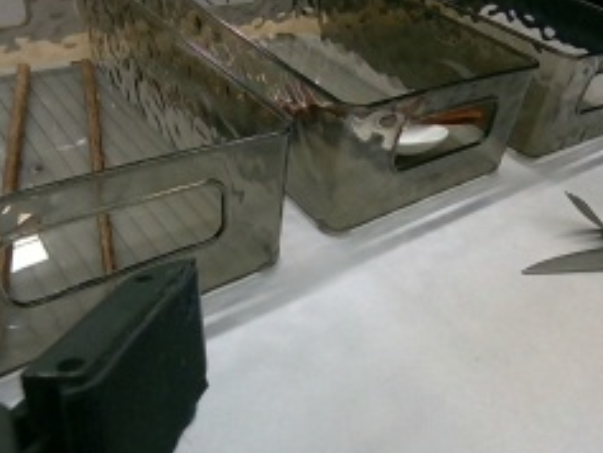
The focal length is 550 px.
(1) What's the distance from my viewpoint to the point at (x=535, y=357)?
A: 24 centimetres B: 43 centimetres
Solution: A
(2) What's the distance from my viewpoint to the point at (x=128, y=441)?
A: 24 centimetres B: 13 centimetres C: 7 centimetres
Solution: C
(3) What's the distance from my viewpoint to the point at (x=227, y=77)?
A: 55 centimetres B: 115 centimetres C: 27 centimetres
Solution: C
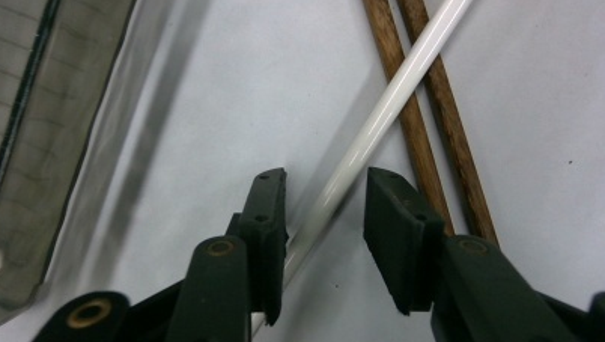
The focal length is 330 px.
(4) What's the distance from my viewpoint to the white chopstick at (x=372, y=122)?
A: 7 centimetres B: 11 centimetres
Solution: B
(5) What's the distance from my viewpoint to the point at (x=246, y=104)?
A: 3 centimetres B: 11 centimetres C: 6 centimetres
Solution: B
(6) What's the distance from my viewpoint to the point at (x=321, y=41)?
A: 3 centimetres B: 11 centimetres C: 23 centimetres D: 5 centimetres
Solution: B
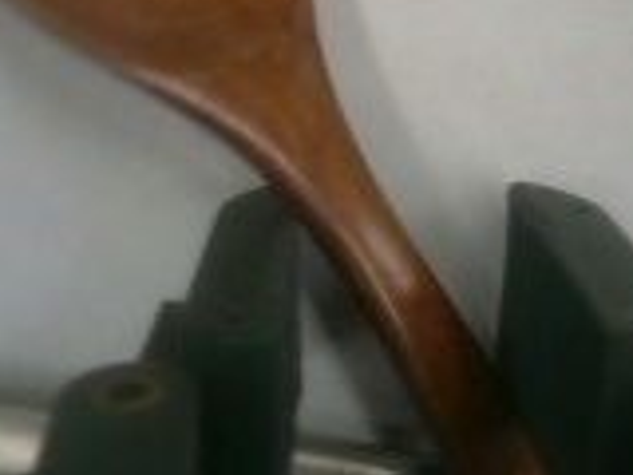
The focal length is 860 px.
(7) What's the distance from my viewpoint to the point at (x=13, y=235)?
A: 11 centimetres B: 18 centimetres
Solution: A
(8) What's the distance from my viewpoint to the point at (x=452, y=215)?
A: 5 centimetres B: 24 centimetres C: 11 centimetres D: 3 centimetres
Solution: C
(9) What's the distance from my viewpoint to the point at (x=441, y=298)?
A: 19 centimetres B: 9 centimetres
Solution: B
